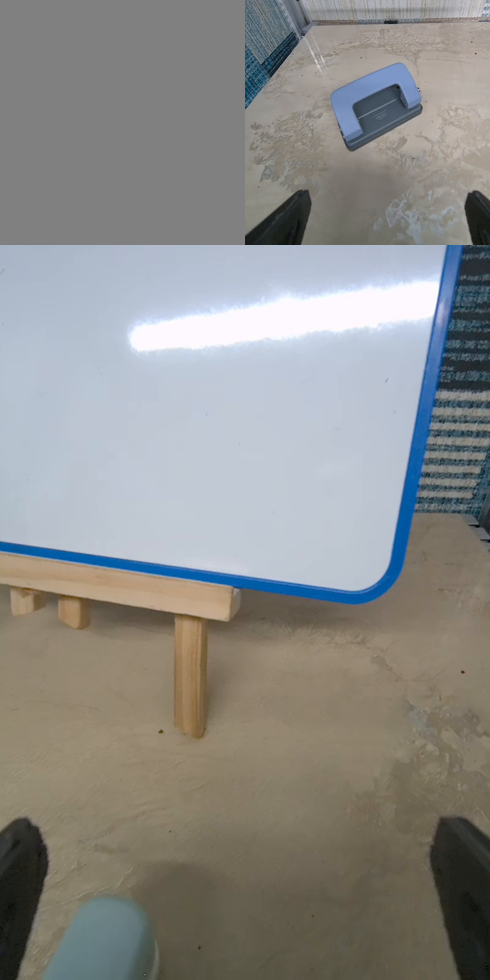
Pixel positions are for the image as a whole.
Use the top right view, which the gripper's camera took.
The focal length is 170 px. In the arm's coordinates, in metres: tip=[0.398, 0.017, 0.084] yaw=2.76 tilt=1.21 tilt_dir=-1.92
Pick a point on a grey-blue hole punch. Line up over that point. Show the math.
Grey-blue hole punch: pixel (375, 105)
Where the gripper would land: (395, 221)
Gap right in the image ~ -0.022 m
Gap up in the image ~ 0.114 m
Image right, in the arm's axes = (cos(yaw), sin(yaw)) = (cos(2.76), sin(2.76)) = (-0.928, 0.372)
Image up, in the arm's axes = (-sin(yaw), cos(yaw)) = (-0.372, -0.928)
Move = gap right * image right + gap up * image up = -0.022 * (-0.928, 0.372) + 0.114 * (-0.372, -0.928) = (-0.022, -0.114) m
New position = tip + move = (0.398, 0.017) + (-0.022, -0.114) = (0.376, -0.097) m
Distance to move = sqrt((-0.022)**2 + (-0.114)**2) = 0.116 m
Lined up to begin with (within 0.02 m)? 0.116 >= 0.02, so no
